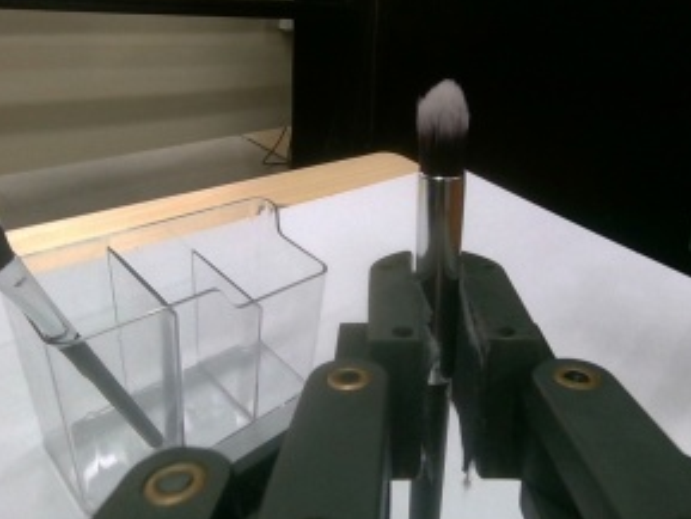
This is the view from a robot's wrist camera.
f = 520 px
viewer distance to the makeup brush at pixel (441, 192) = 8.6 cm
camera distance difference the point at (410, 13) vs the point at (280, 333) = 106.5 cm
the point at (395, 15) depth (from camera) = 136.5 cm
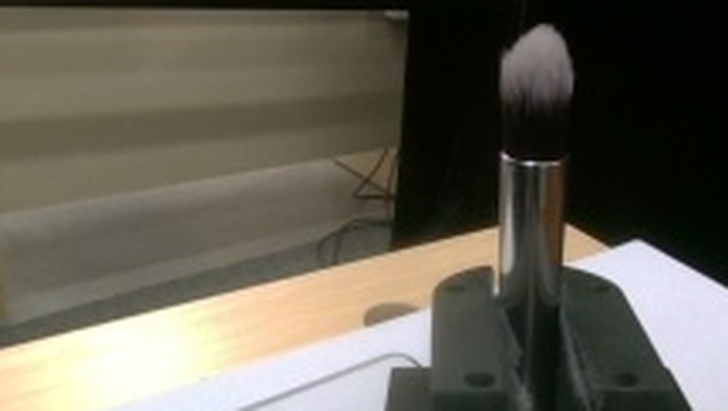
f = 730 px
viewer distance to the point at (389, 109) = 192.8 cm
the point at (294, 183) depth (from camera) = 205.4 cm
